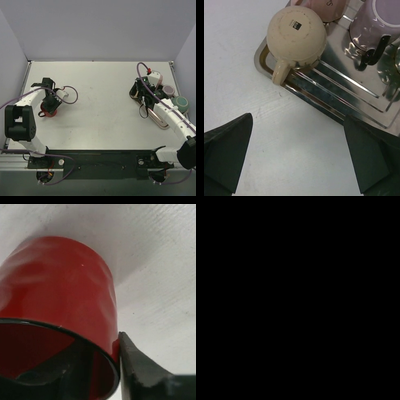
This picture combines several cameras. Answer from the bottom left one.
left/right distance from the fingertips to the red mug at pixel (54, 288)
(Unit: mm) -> 21mm left.
